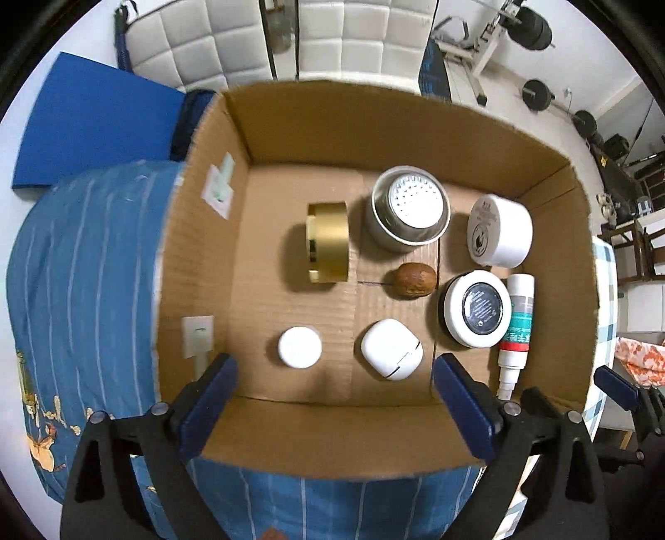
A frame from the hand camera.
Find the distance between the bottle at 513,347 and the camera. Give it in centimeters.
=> 19.7 cm from the camera.
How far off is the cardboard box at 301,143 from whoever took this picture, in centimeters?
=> It's 20.6 cm away.
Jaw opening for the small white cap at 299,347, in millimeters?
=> Best guess: 31 mm.
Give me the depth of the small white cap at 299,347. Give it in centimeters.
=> It's 17.5 cm away.
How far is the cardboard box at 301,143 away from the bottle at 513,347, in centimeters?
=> approx 27.8 cm
